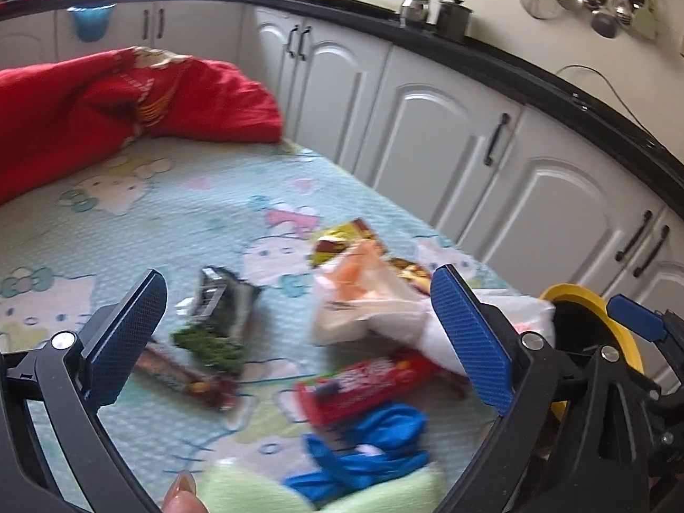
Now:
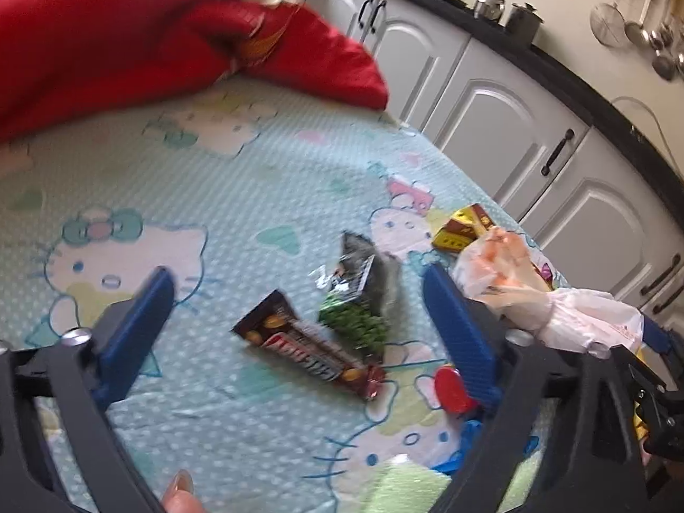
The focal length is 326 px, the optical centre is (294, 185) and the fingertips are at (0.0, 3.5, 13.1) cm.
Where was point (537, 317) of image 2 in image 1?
[408, 327]
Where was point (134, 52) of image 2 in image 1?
[46, 135]
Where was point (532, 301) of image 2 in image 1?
[395, 313]
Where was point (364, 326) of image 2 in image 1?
[210, 346]
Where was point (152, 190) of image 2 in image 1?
[60, 250]
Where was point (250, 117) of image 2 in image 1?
[146, 175]
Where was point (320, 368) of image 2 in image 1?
[172, 381]
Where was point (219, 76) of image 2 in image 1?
[123, 141]
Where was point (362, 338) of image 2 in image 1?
[212, 357]
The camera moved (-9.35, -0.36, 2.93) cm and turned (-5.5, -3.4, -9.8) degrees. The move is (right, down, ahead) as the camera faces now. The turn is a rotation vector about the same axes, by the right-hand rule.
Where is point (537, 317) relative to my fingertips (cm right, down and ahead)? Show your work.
Same point in image 1: (408, 327)
Lens distortion: too large to triangulate
Depth by eye ~ 15.7 cm
Right of the camera ~ 16.0 cm
Down from the camera ~ 8.7 cm
Offset = (right, down, depth) - fingertips = (16.0, 8.7, 15.7) - (0.0, 3.5, 13.1) = (16.0, 5.2, 2.6) cm
If I closed now, would that point be between the fingertips? no
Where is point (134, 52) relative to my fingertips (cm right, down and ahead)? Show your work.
Same point in image 1: (46, 135)
Lens distortion: too large to triangulate
Depth by eye ~ 25.3 cm
Right of the camera ~ -14.5 cm
Down from the camera ~ -12.1 cm
Offset = (right, down, depth) - fingertips = (-14.5, -12.1, 25.3) - (0.0, 3.5, 13.1) = (-14.5, -15.6, 12.2) cm
If I closed now, would that point be between the fingertips? no
